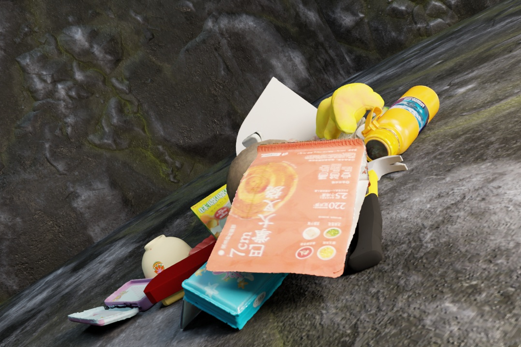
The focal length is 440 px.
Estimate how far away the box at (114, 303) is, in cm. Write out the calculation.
Opposite edges: (69, 320), (151, 279)
Physical span across the line of sight: about 17.6 cm
Span in pixels = sqrt((151 - 69)^2 + (320 - 279)^2) = 92 px
Depth = focal length * physical span / span in pixels = 440 * 17.6 / 92 = 84.2 cm
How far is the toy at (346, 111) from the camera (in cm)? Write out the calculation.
Opposite edges: (316, 135), (371, 88)
Physical span across the line of sight: about 15.4 cm
Span in pixels = sqrt((371 - 316)^2 + (135 - 88)^2) = 72 px
Depth = focal length * physical span / span in pixels = 440 * 15.4 / 72 = 94.1 cm
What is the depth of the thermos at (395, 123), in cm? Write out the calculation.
Opposite edges: (365, 144), (439, 101)
Physical span across the line of sight: about 16.2 cm
Span in pixels = sqrt((439 - 365)^2 + (144 - 101)^2) = 86 px
Depth = focal length * physical span / span in pixels = 440 * 16.2 / 86 = 82.9 cm
